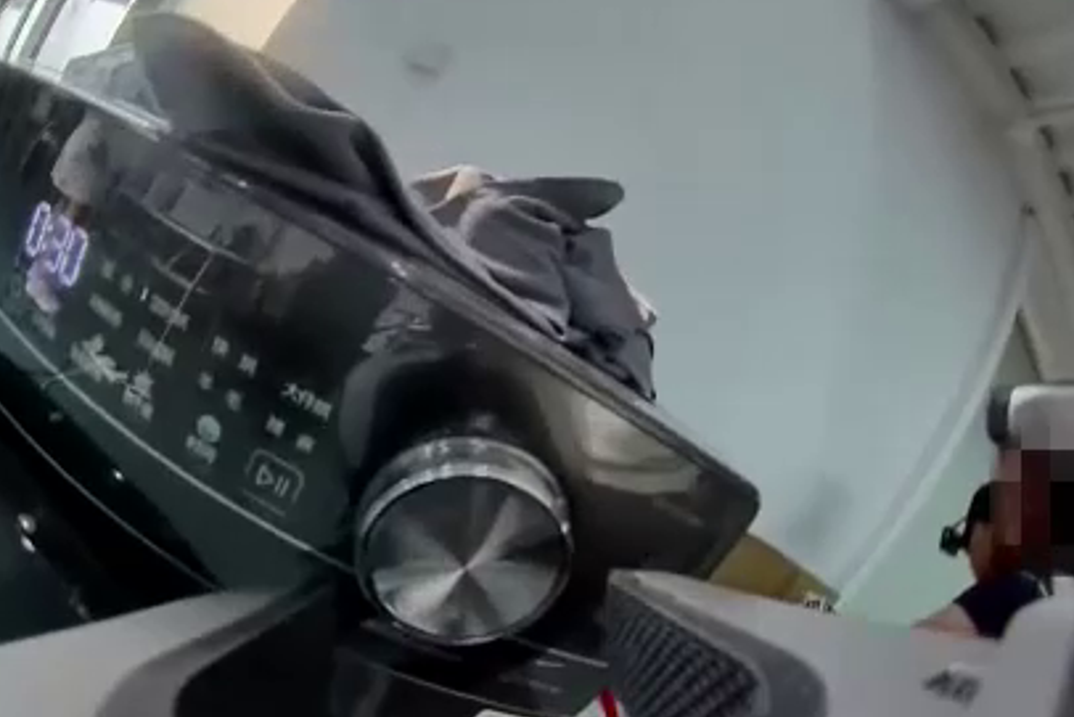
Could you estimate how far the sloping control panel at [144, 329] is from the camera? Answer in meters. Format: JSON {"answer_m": 0.10}
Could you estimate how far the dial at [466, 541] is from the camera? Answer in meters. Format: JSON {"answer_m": 0.10}
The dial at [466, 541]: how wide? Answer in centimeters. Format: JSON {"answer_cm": 6}
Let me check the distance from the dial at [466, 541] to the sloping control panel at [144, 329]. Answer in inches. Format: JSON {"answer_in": 5}
